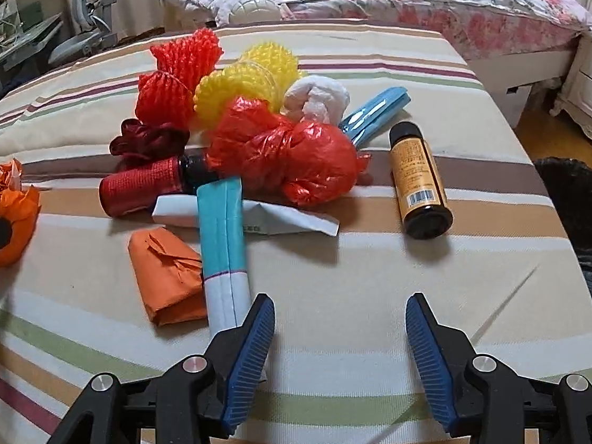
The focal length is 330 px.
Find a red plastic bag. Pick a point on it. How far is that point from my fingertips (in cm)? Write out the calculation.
Where the fingertips would meet: at (343, 310), depth ≈ 12.9 cm
Red plastic bag: at (309, 162), depth ≈ 15.1 cm
Ahead = object depth − fingertip depth = 15.1 − 12.9 = 2.2 cm
Right of the fingertips ≈ -1.6 cm
Down from the fingertips ≈ -6.4 cm
Total distance = √(ahead² + right² + down²) = √(2.2² + (-1.6)² + (-6.4)²) = 7.0 cm
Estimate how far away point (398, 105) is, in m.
0.209
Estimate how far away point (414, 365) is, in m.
0.118
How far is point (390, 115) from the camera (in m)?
0.206
